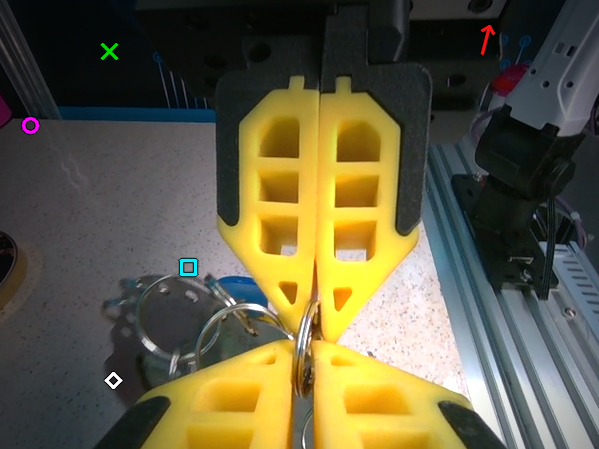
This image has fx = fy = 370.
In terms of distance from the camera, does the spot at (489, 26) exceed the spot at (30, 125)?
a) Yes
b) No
b
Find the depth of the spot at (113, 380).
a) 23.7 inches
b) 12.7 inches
b
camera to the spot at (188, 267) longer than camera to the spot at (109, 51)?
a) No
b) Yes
a
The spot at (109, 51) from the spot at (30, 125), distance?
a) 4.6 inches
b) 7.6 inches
b
